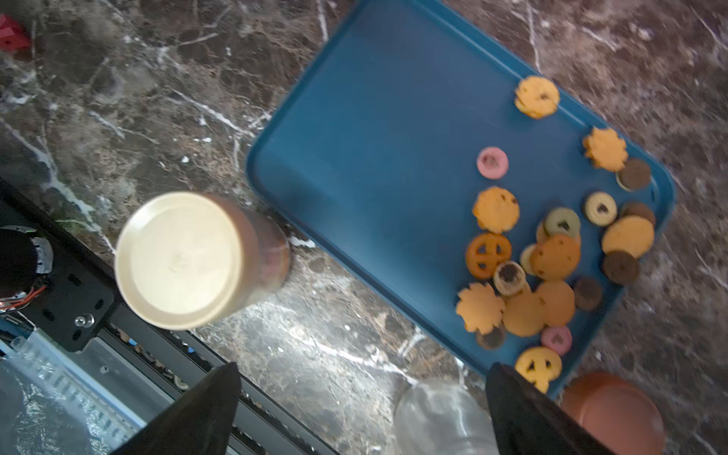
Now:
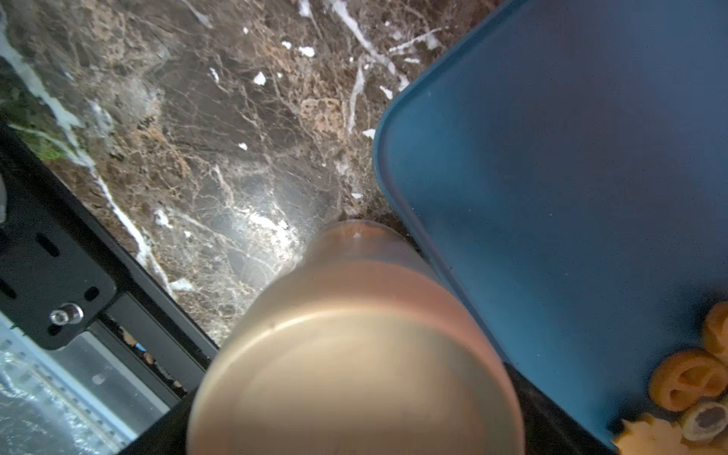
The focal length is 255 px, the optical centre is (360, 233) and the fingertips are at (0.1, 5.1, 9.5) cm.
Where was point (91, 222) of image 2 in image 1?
[99, 263]
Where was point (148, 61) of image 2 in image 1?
[127, 168]
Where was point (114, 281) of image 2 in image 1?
[113, 292]
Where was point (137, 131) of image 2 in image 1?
[124, 204]
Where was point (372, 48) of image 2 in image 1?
[239, 128]
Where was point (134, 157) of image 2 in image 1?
[122, 218]
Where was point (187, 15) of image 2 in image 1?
[146, 141]
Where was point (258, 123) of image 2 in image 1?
[187, 181]
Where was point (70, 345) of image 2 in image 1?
[85, 349]
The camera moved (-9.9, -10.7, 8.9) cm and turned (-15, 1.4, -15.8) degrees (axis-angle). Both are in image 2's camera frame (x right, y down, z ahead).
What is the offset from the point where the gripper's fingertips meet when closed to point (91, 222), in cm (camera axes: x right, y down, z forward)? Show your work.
Same point in image 1: (99, 263)
Lens distortion: small
With the camera's turn undone = (99, 263) rotated by (15, -1.4, 15.8) degrees = (86, 118)
Shift in y = 118 - 222 = -104 px
Pixels from centre = 118 - 233 = -115 px
Depth = (focal length * move down - pixels from centre * move ahead) / shift = (255 * (-10.7) - (-115) * 8.9) / (-104) = (-2728.5 - (-1023.5)) / (-104) = -1705 / (-104) = 16.4 cm
Right of the camera = (x - centre x) * depth / focal length = (91 - 360) * 16.4 / 255 = -17.3 cm
Down from the camera = (y - centre y) * depth / focal length = (222 - 233) * 16.4 / 255 = -0.7 cm
From the fingertips = (right, down, depth) - fingertips = (-17.3, -0.7, 16.4) - (0.1, 5.1, 9.5) = (-17.4, -5.8, 6.9) cm
Is that point where the fingertips would close? no
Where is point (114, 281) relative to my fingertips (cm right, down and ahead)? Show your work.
Same point in image 1: (113, 292)
Lens distortion: small
With the camera's turn undone = (113, 292) rotated by (15, -1.4, 15.8) degrees = (101, 153)
Shift in y = 153 - 281 = -128 px
Pixels from centre = 153 - 233 = -80 px
Depth = (focal length * move down - pixels from centre * move ahead) / shift = (255 * (-10.7) - (-80) * 8.9) / (-128) = (-2728.5 - (-712)) / (-128) = -2016.5 / (-128) = 15.8 cm
Right of the camera: about -15.3 cm
Down from the camera: about 2.7 cm
From the fingertips = (right, down, depth) - fingertips = (-15.3, 2.7, 15.8) - (0.1, 5.1, 9.5) = (-15.4, -2.4, 6.3) cm
Is that point where the fingertips would close? no
